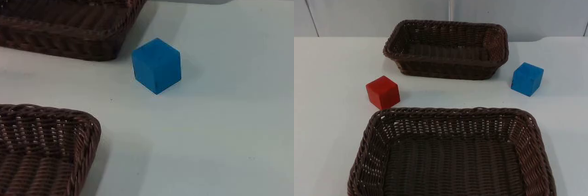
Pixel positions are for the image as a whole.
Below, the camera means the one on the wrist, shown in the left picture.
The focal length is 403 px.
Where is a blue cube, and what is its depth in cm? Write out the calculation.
Location: (157, 65)
Edges: (146, 43), (169, 87)
Size in the image = √((169 - 146)² + (87 - 43)²) = 50 px
Actual size ≈ 6.8 cm
Distance = focal length × actual size / size in the image = 403 × 6.8 / 50 = 54.8 cm
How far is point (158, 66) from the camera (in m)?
0.54
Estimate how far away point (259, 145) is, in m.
0.51
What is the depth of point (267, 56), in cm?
62.7
